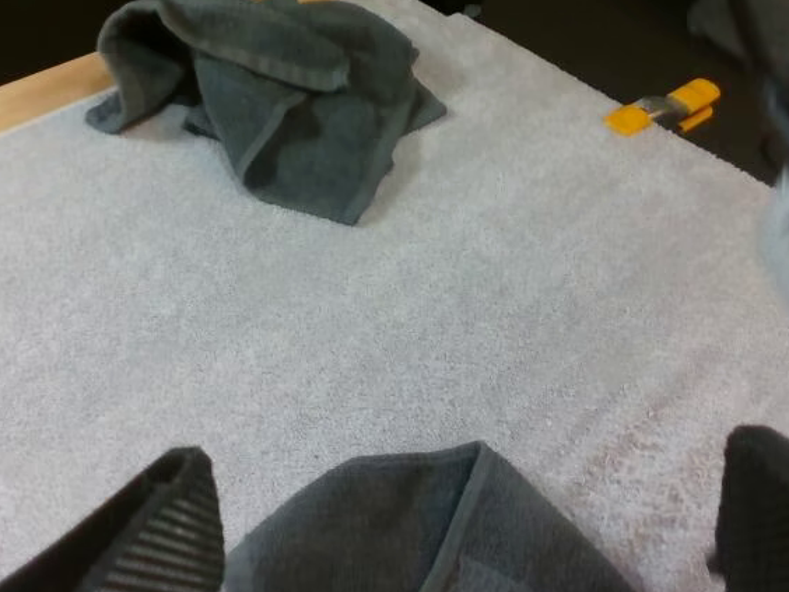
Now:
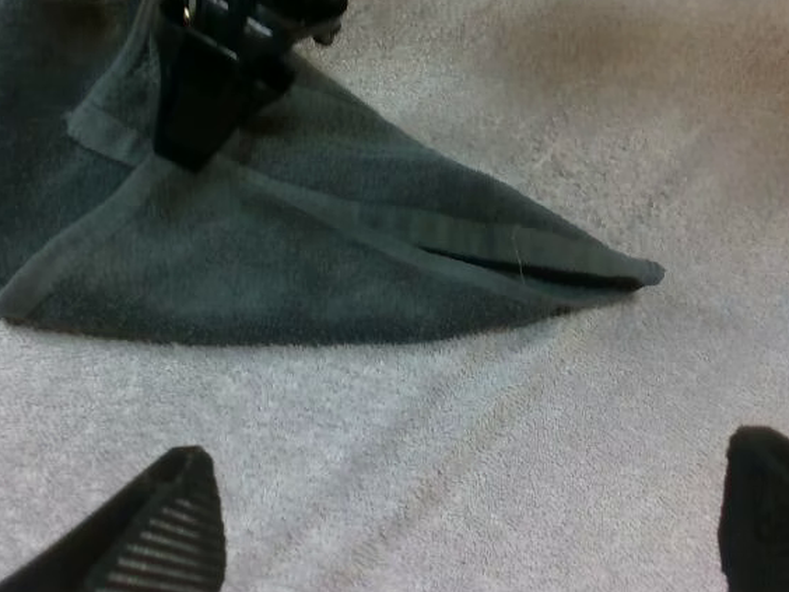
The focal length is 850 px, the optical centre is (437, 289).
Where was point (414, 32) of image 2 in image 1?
[494, 311]
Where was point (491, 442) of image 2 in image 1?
out of view
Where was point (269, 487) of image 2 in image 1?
out of view
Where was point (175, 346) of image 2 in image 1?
out of view
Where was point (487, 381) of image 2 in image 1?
out of view
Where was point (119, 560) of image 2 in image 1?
on the gripper
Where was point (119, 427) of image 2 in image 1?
out of view
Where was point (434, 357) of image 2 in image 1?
out of view
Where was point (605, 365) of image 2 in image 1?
out of view
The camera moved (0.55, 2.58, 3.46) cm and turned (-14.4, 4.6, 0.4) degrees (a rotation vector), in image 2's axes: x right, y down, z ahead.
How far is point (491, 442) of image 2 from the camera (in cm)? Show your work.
In image 1: out of view, so can't triangulate
Depth ≈ 36.9 cm
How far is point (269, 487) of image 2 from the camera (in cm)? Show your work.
In image 1: out of view, so can't triangulate
Depth ≈ 34.2 cm
